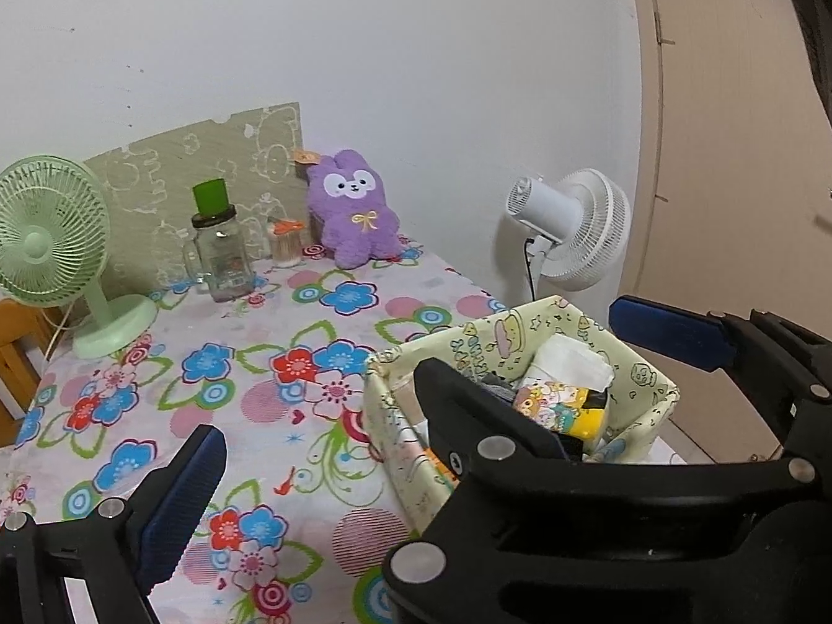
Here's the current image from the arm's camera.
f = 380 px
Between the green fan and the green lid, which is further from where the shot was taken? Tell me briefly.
The more distant is the green lid.

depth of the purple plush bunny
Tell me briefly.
Roughly 609 millimeters from the viewpoint.

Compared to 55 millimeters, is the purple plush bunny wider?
Yes.

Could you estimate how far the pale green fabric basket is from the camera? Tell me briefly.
Roughly 311 millimeters.

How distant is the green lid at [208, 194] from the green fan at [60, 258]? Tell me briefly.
I'd say 235 millimeters.

